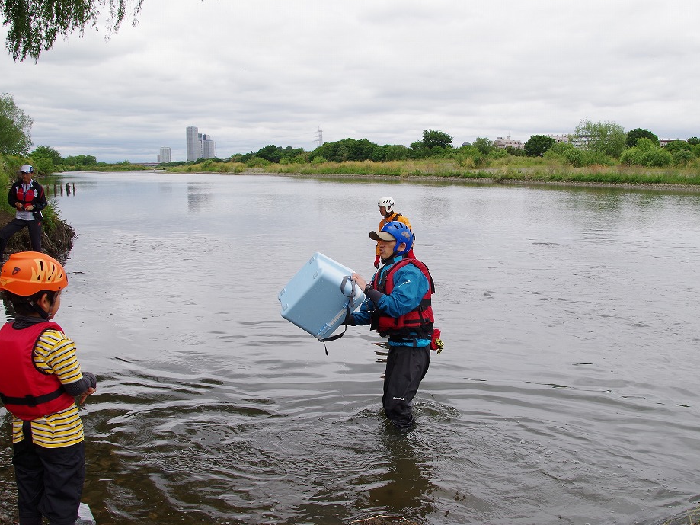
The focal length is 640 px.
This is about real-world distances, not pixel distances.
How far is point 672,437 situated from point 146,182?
8136 centimetres

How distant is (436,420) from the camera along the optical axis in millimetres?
6633

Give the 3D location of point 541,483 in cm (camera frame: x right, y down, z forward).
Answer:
(164, 189, 537)

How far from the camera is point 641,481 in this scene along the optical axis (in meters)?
5.41

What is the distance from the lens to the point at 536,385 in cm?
768

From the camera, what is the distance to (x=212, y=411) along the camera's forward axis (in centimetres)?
671

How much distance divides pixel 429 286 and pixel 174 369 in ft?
12.9

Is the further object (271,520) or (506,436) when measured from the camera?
(506,436)

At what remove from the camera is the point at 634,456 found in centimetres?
588

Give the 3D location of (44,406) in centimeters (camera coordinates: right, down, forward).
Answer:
(-165, 78, 356)

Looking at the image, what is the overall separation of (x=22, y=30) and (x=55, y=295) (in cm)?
1633

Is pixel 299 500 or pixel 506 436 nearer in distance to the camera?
pixel 299 500

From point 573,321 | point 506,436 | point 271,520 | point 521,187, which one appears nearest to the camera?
point 271,520

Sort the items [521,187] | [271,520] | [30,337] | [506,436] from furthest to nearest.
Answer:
[521,187] → [506,436] → [271,520] → [30,337]

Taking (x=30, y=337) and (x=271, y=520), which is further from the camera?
(x=271, y=520)

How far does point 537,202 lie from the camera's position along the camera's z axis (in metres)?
41.4

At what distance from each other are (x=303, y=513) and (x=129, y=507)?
4.22 feet

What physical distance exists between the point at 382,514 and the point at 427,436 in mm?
1616

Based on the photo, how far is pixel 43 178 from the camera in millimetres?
80041

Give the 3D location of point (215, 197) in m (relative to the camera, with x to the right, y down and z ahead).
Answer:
(-9.64, -4.67, 46.90)

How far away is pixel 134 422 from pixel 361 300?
2.66 m

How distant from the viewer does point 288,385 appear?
298 inches

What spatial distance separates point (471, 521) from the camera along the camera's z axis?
479 cm
